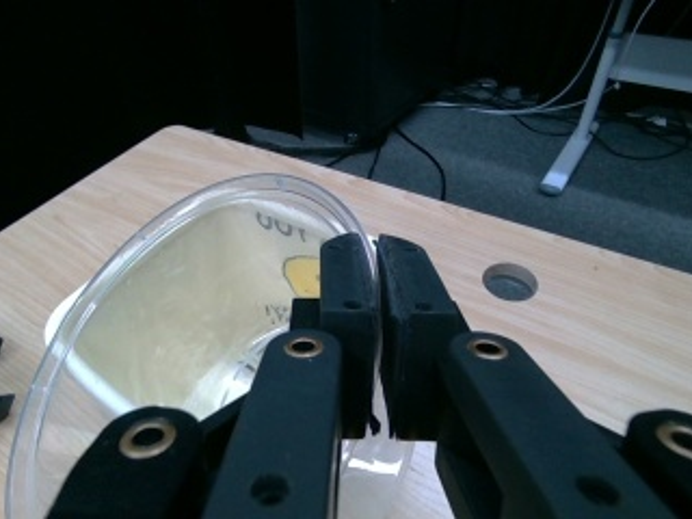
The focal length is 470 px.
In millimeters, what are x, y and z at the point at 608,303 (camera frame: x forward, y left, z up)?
(423, -232, -39)

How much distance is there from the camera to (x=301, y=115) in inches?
68.98

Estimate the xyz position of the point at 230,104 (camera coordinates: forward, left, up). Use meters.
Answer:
(1.577, 0.393, 0.524)

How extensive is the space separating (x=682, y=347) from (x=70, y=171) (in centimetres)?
128.7

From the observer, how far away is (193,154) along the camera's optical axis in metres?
0.646

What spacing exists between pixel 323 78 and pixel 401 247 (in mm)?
1694

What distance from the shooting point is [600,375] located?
0.374 metres

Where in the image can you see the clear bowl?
(187,325)

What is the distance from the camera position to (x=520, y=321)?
0.416 m

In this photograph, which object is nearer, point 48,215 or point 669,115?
point 48,215

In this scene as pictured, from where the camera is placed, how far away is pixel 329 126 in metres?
1.798

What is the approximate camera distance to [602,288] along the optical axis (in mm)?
435

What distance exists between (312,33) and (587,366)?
58.75 inches

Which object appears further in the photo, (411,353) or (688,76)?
(688,76)

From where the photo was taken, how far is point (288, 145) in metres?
1.826

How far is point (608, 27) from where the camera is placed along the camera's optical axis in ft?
5.453

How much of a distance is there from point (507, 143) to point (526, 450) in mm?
1880

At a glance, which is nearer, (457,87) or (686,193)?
(686,193)
